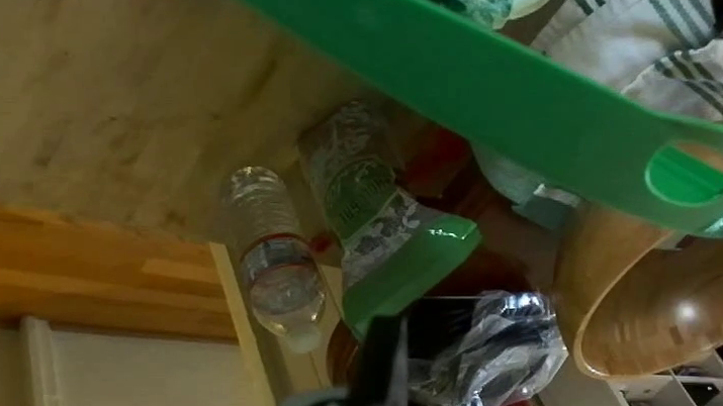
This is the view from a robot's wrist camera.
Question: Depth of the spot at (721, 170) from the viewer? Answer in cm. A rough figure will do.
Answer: 22 centimetres

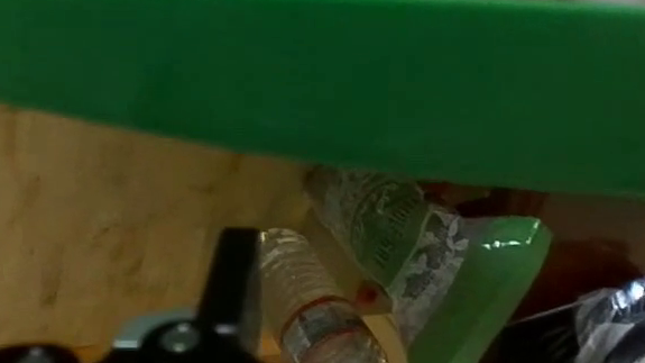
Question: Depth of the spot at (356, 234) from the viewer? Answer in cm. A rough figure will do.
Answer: 61 centimetres

